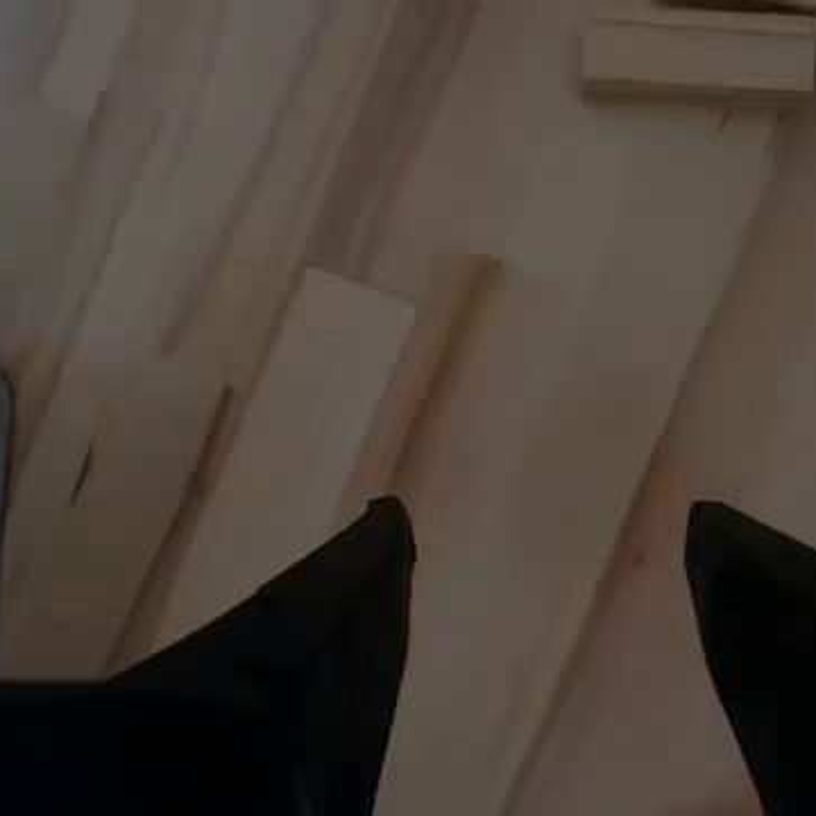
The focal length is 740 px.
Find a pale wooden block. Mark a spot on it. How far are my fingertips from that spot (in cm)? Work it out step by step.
Where the fingertips would meet: at (560, 542), depth: about 11.0 cm
Pale wooden block: at (660, 53), depth: about 23.3 cm
Forward = object depth - fingertip depth = 23.3 - 11.0 = 12.3 cm
Right of the fingertips: about 4.4 cm
Down from the fingertips: about -13.4 cm
Straight-line distance = sqrt(forward^2 + right^2 + down^2) = sqrt(12.3^2 + 4.4^2 + (-13.4)^2) = 18.7 cm
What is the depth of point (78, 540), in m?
0.26
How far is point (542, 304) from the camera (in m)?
0.25
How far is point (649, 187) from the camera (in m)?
0.25
